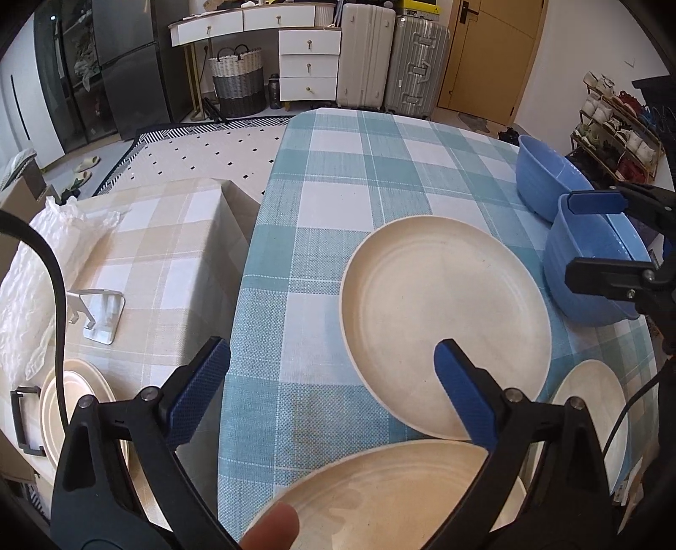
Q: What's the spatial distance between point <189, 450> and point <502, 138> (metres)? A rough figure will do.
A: 2.87 m
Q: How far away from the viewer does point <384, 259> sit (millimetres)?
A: 271 mm
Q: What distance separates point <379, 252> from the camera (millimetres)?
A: 268 mm
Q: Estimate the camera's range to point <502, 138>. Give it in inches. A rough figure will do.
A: 74 in
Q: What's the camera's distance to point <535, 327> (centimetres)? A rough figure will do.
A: 22 cm
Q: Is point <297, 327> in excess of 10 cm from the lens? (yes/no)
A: yes
